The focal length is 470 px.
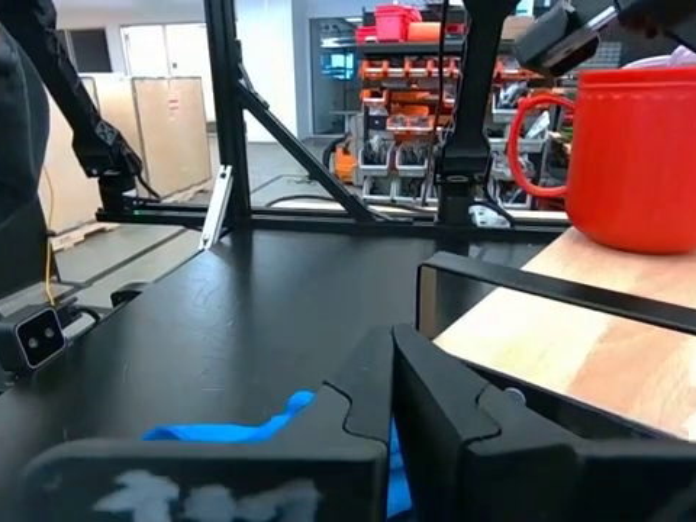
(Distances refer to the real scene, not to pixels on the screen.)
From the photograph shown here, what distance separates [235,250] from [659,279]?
54.7 centimetres

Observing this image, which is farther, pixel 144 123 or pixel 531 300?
pixel 144 123

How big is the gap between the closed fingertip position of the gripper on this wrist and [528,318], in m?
0.102

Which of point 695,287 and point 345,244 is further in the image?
point 345,244

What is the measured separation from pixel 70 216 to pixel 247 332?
111.31 inches

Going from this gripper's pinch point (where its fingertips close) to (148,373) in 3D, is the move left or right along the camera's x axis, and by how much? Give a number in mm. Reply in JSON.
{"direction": "left", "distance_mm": 183}

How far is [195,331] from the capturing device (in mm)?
470

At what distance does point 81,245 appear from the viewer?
9.966ft

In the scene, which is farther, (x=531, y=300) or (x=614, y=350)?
(x=531, y=300)

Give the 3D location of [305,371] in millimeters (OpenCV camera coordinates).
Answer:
(-38, 97, 408)

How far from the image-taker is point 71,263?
2781mm

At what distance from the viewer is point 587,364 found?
0.518 feet

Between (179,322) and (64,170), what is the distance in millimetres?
2771

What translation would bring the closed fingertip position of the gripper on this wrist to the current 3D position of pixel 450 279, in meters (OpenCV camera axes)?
(0.026, -0.012, 0.052)

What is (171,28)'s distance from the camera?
4.221m

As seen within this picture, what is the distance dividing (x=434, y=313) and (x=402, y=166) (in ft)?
6.512

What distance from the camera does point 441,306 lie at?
0.170 m

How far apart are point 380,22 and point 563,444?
223.7cm

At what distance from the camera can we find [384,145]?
2.149 meters

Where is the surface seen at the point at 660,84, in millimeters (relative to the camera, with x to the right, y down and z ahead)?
(144, -81, 215)

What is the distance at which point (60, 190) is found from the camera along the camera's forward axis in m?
2.714

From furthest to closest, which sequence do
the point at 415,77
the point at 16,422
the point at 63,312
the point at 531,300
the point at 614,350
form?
the point at 415,77 > the point at 63,312 > the point at 16,422 > the point at 531,300 > the point at 614,350

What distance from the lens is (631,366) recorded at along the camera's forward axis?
0.158m

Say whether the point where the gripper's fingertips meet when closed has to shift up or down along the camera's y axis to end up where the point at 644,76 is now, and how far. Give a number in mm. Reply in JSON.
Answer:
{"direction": "up", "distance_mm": 105}

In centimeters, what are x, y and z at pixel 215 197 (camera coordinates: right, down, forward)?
(-20.5, -9.7, 71.8)

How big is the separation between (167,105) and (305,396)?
11.658 feet

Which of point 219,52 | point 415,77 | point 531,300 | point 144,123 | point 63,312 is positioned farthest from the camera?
point 144,123
